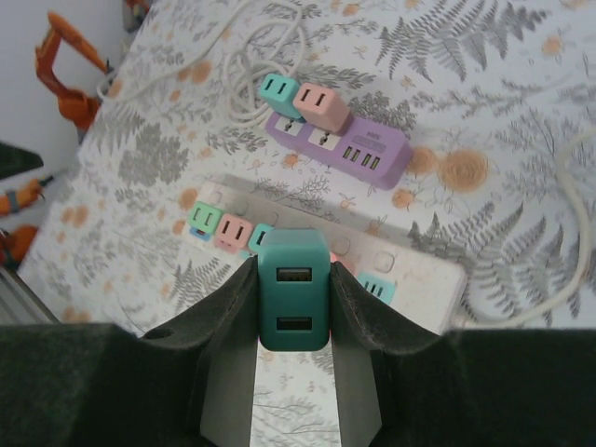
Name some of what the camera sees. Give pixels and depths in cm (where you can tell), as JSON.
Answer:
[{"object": "dark teal plug", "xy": [292, 289], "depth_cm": 12.9}, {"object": "coiled white cable", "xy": [271, 56]}, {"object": "purple power strip", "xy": [391, 153], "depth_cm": 32.7}, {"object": "white power strip", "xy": [424, 275], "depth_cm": 28.4}]

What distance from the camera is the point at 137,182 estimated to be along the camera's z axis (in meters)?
0.548

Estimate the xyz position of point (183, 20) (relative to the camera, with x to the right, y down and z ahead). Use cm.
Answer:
(-19.5, -33.8, 61.1)

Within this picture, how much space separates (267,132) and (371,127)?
12.2 centimetres

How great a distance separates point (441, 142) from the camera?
0.339 m

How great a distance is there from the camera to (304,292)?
0.129m

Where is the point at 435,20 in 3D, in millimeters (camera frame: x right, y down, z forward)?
(141, -209, 378)

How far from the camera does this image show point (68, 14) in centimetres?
64.7

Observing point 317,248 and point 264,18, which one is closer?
point 317,248

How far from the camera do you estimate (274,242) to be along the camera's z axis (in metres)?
0.137

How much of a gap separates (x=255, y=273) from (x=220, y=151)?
0.379 meters

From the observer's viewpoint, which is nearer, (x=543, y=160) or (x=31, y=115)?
(x=543, y=160)

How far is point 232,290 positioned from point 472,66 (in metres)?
0.344

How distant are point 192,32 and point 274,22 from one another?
6.81 inches

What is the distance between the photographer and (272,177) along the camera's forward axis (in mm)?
425

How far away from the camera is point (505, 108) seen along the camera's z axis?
12.59 inches

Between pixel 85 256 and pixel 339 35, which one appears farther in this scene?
pixel 85 256

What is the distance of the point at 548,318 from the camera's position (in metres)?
0.264
